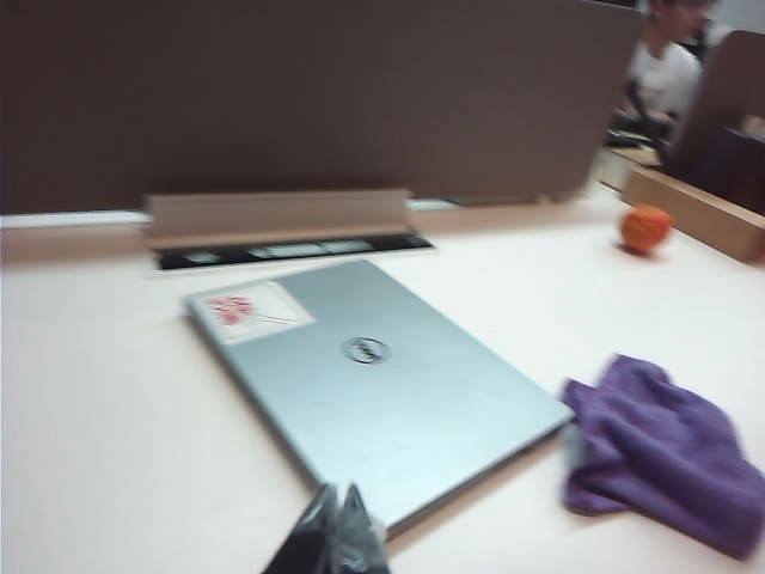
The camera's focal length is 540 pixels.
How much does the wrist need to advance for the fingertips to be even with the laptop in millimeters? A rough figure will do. 326 millimeters.
